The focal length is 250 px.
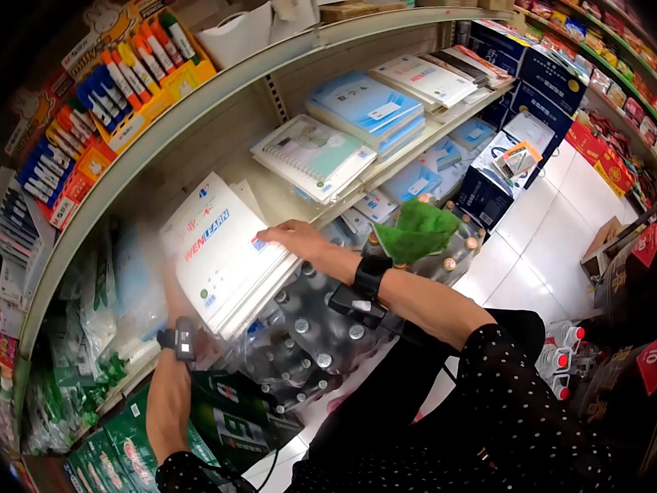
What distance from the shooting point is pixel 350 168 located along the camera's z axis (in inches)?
20.51

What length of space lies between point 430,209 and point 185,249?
0.47 m

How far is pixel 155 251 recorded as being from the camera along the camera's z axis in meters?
0.43

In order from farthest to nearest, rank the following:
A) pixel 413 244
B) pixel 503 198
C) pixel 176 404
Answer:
pixel 503 198
pixel 413 244
pixel 176 404

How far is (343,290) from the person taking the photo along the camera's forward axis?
1.025 feet

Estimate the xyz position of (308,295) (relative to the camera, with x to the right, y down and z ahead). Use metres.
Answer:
(-0.041, 0.100, 0.509)

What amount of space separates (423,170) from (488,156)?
251mm

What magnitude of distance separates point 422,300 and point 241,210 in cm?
31.2

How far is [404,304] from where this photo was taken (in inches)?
11.63

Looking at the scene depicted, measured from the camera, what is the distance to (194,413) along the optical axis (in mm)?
370

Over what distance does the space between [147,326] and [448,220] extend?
2.024 feet

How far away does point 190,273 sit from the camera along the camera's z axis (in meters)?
0.38

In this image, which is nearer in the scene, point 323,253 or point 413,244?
point 323,253

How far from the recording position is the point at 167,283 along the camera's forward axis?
39.0 centimetres

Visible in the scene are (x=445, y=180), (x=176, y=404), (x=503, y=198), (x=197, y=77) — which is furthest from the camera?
(x=445, y=180)

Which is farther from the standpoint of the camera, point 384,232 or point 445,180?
point 445,180

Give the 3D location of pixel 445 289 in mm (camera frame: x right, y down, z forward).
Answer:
(136, 50, 270)

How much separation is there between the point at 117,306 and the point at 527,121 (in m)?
1.43

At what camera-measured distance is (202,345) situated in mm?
676

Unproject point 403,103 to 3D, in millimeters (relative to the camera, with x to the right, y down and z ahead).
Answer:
(179, -347, 522)

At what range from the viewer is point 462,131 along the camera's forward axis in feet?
2.98

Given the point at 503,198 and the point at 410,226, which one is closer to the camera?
the point at 410,226

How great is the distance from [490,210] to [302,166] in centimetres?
59.5
